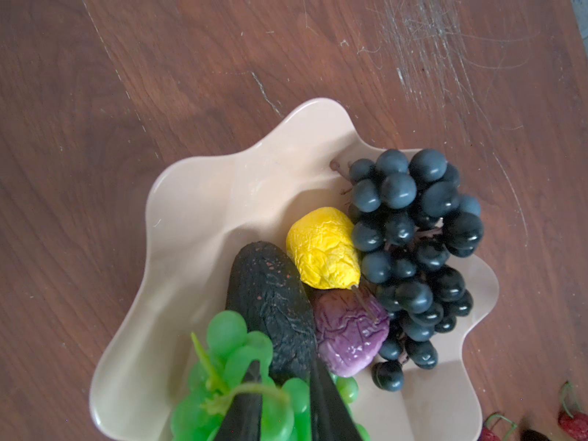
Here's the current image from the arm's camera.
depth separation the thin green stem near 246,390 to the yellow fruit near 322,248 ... 0.08 m.
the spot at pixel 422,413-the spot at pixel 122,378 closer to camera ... The spot at pixel 122,378.
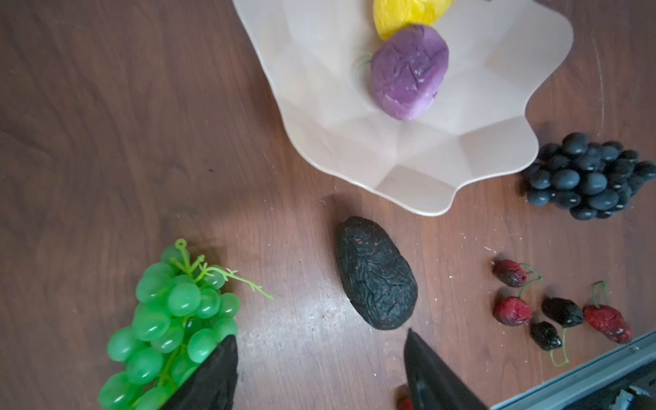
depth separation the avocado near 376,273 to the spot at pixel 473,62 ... 0.05 m.
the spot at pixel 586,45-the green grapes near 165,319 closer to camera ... The green grapes near 165,319.
